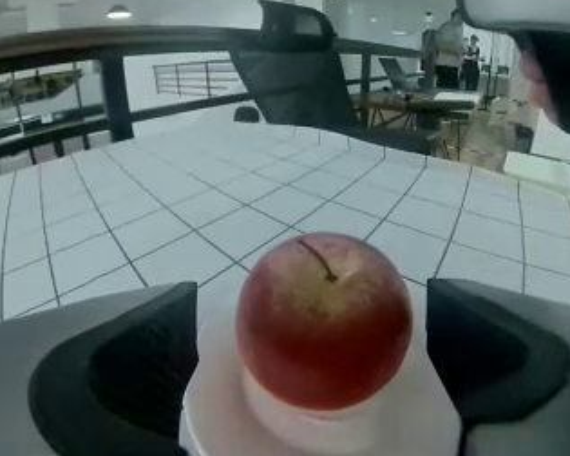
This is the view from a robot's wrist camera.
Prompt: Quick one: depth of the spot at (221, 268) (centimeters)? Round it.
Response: 23

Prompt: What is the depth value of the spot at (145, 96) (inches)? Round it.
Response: 236

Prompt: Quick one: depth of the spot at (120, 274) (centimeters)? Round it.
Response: 22

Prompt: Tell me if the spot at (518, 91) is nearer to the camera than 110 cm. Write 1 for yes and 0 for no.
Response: 0

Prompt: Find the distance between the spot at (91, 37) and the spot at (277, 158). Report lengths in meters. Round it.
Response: 0.54

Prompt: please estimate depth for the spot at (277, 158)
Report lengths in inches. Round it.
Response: 17

